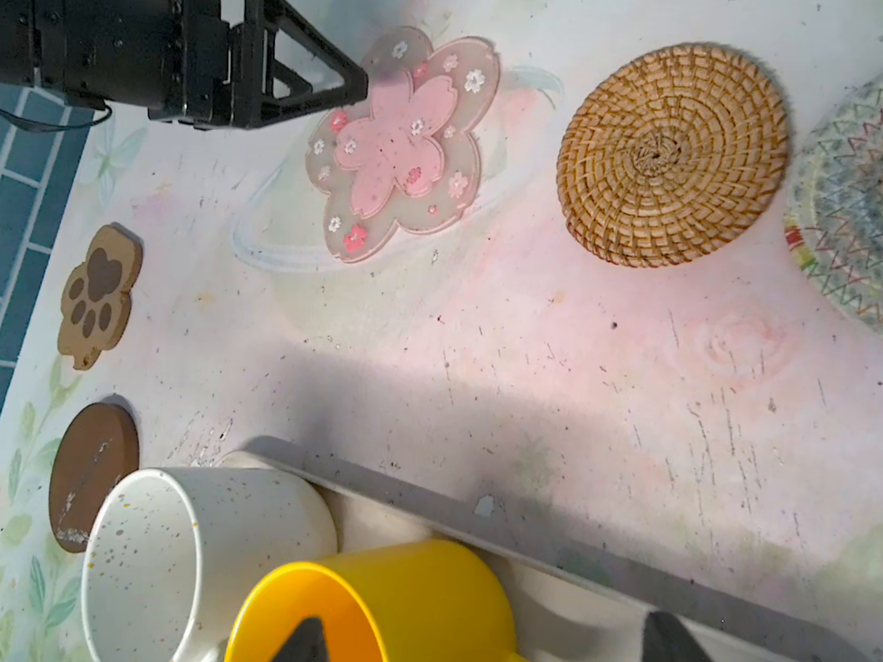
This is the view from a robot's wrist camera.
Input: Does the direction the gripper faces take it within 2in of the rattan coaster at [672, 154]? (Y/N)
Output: N
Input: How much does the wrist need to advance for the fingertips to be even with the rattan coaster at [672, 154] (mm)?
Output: Estimated 216mm.
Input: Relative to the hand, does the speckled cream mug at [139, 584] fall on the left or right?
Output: Left.
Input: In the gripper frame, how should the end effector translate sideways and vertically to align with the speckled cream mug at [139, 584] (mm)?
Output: It's 175mm left and 159mm down in the gripper's frame.
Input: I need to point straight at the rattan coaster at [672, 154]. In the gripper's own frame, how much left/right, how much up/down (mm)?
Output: Aligning the claw with the rattan coaster at [672, 154] in the gripper's frame takes 96mm right and 32mm up.
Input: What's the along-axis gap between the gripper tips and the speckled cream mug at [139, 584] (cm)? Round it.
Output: Around 14cm to go.
